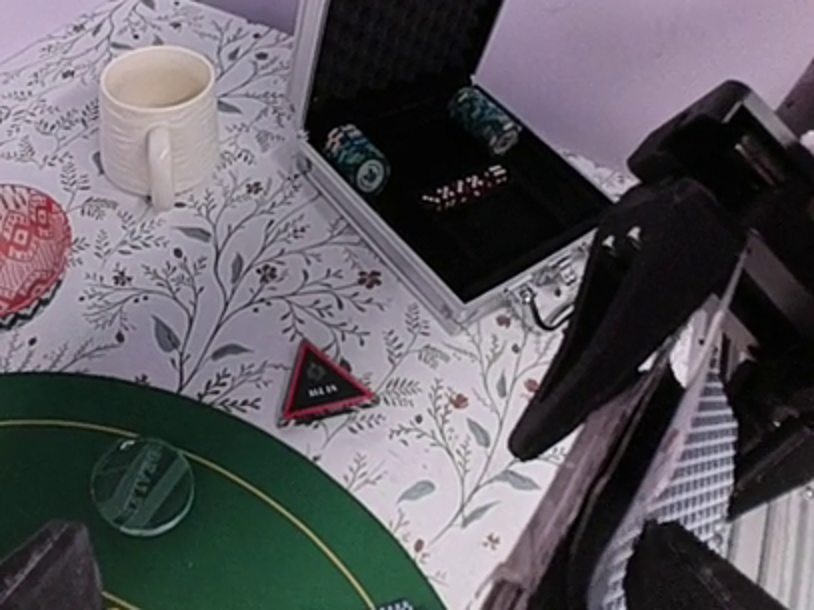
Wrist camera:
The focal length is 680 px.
Which half of a mirrored copy of this photo contains the cream mug, left or right?
=> right
Would the cream mug be left of centre in a horizontally flipped copy of this image?
=> no
